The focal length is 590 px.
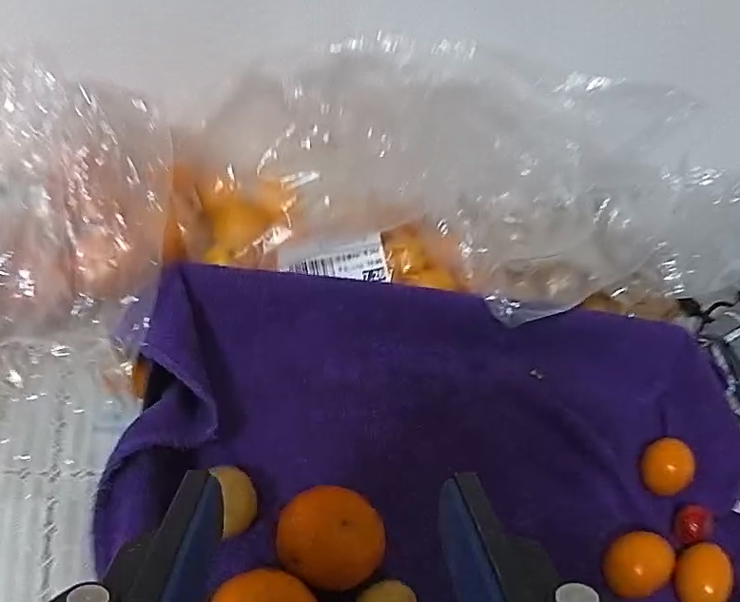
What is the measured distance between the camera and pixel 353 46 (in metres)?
0.304

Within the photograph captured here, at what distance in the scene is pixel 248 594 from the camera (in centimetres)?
17.5

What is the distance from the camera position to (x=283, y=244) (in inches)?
11.53

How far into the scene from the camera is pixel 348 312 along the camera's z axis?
0.292m

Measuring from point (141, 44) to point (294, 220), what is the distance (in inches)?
5.35

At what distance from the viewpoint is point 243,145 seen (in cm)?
29.7

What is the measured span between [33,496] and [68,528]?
0.021 m

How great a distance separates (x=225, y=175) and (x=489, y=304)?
15.4cm

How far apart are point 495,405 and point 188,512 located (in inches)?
9.14

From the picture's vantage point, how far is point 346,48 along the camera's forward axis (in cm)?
30.4

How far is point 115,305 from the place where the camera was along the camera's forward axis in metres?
0.243

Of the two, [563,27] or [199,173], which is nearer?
[199,173]

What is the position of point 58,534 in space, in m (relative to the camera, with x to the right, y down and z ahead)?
(-0.123, 0.092, 0.195)

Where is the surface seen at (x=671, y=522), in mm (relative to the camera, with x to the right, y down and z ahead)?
(167, 118, 273)

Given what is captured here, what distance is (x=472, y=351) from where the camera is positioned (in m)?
0.317

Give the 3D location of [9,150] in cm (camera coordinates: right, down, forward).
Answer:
(-16.4, -7.2, 22.6)

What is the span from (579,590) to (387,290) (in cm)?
22.8

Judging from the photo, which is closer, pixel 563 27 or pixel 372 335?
pixel 372 335

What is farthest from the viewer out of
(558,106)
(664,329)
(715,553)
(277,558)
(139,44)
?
(664,329)

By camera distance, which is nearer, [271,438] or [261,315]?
[271,438]

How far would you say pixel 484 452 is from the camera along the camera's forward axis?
27.9 centimetres

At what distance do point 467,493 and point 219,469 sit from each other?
14.1 centimetres

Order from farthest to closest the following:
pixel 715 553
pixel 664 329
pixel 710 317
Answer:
pixel 710 317
pixel 664 329
pixel 715 553
